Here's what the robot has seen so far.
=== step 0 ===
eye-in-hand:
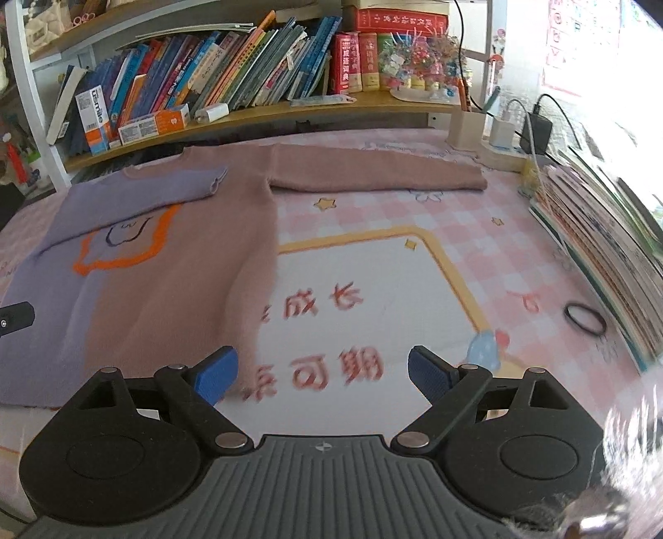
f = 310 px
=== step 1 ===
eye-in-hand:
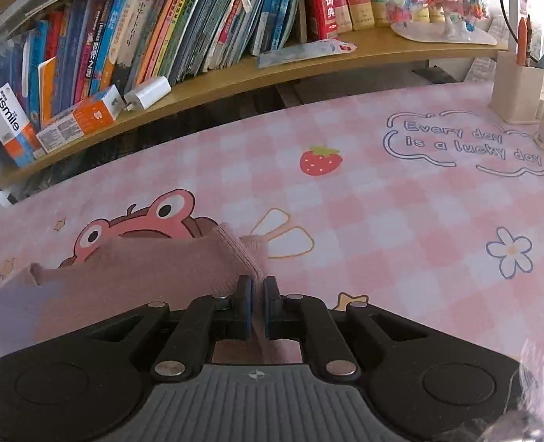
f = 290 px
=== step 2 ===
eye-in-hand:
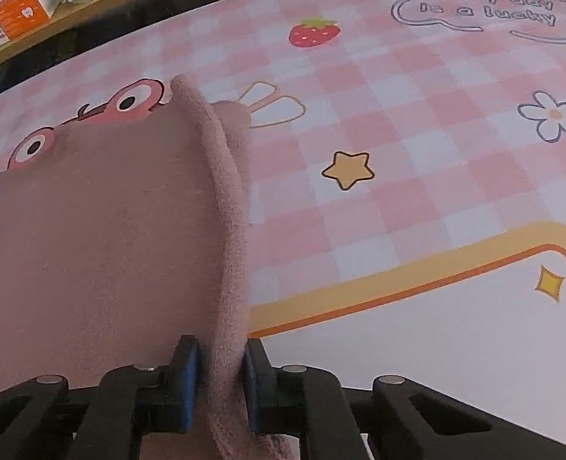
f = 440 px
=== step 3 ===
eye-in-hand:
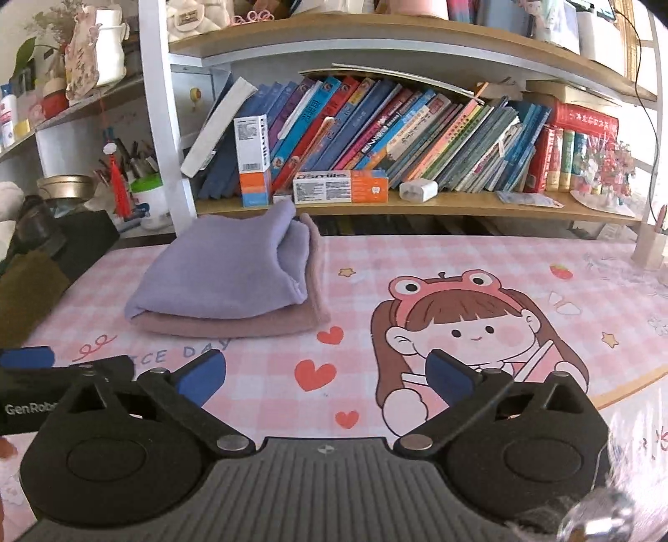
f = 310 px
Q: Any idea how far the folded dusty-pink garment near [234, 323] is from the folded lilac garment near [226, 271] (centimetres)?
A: 5.0 centimetres
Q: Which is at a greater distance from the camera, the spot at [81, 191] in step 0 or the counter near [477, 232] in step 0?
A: the spot at [81, 191] in step 0
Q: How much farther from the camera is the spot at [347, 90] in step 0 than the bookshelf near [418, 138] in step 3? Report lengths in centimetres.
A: 8.0 centimetres
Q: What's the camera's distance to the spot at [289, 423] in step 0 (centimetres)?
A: 17.4 centimetres
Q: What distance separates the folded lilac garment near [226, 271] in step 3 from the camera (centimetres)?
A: 28.3 centimetres
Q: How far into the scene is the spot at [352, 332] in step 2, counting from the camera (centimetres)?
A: 16.7 centimetres
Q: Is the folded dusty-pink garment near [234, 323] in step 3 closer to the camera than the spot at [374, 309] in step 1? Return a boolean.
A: false
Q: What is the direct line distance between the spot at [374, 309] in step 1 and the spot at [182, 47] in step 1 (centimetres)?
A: 37.8 centimetres
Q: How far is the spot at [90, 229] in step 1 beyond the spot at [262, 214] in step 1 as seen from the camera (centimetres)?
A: 3.8 centimetres
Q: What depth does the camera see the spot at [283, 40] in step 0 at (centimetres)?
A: 44.7 centimetres
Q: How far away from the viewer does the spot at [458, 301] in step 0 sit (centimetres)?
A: 23.3 centimetres
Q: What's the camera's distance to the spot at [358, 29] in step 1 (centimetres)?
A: 35.8 centimetres
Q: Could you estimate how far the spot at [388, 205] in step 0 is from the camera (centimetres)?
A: 33.0 centimetres
